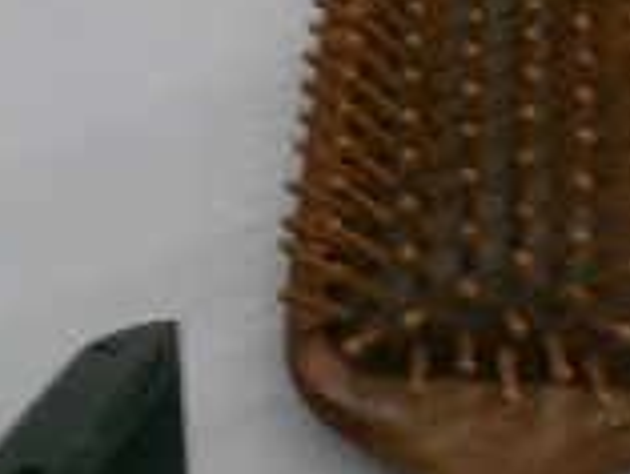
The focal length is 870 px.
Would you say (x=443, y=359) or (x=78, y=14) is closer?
(x=443, y=359)

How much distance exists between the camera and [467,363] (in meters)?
0.151

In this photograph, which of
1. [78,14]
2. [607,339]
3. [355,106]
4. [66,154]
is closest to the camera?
[607,339]

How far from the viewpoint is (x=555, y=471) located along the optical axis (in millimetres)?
146

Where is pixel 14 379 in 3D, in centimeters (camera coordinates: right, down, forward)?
(-6.1, 2.9, 17.9)

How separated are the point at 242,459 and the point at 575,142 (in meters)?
0.087

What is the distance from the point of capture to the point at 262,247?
190mm

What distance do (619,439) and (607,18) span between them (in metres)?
0.085

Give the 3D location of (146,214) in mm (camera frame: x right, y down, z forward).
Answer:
(-37, -4, 196)

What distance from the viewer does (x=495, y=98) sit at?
0.566 feet

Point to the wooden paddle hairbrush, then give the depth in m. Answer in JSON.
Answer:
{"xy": [507, 271], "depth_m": 0.154}

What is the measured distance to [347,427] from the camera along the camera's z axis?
15.4cm

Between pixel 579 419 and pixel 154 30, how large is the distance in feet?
0.460

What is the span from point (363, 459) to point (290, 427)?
16mm

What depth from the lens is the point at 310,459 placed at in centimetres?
16.5

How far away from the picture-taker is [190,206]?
0.644 feet

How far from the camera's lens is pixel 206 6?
226 mm
